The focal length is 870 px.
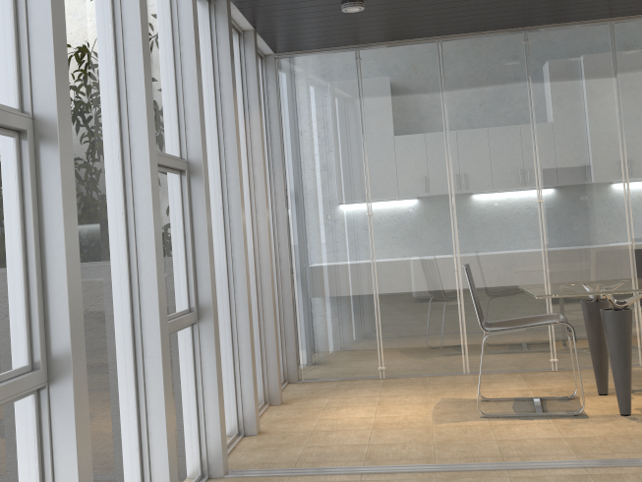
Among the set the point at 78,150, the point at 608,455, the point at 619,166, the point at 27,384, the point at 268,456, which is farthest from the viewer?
the point at 619,166

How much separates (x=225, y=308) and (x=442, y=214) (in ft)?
8.08

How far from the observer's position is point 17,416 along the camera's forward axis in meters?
2.49

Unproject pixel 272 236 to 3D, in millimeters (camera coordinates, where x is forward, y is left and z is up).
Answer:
(7134, 396, 37)

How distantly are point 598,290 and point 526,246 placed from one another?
172cm

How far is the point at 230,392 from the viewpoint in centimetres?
522

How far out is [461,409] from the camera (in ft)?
18.8

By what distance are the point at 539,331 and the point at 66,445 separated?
16.3ft

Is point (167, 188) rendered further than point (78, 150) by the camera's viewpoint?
Yes

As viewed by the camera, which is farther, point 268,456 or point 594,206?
point 594,206

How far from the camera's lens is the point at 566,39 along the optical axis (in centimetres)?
690

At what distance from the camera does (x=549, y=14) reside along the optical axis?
650 cm

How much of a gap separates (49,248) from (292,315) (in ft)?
15.1

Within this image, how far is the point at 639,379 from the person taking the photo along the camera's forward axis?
21.0ft

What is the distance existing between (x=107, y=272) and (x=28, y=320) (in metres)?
0.72

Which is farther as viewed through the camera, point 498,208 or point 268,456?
point 498,208

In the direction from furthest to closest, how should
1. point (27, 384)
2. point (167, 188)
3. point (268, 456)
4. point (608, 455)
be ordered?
point (268, 456) > point (608, 455) > point (167, 188) > point (27, 384)

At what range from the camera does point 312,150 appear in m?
7.15

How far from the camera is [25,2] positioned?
261cm

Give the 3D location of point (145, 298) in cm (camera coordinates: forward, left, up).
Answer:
(353, 71, -23)

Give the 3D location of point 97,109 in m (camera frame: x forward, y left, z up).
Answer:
(3.28, 0.86, 0.50)

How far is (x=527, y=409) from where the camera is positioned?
561 centimetres

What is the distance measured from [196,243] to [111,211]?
1.09 m
